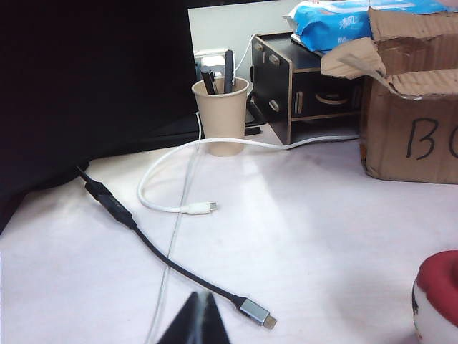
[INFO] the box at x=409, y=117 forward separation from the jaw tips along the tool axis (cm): 26.4
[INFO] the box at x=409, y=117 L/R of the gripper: right
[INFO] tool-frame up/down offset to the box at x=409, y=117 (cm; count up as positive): -3.6
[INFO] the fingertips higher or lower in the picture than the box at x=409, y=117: lower
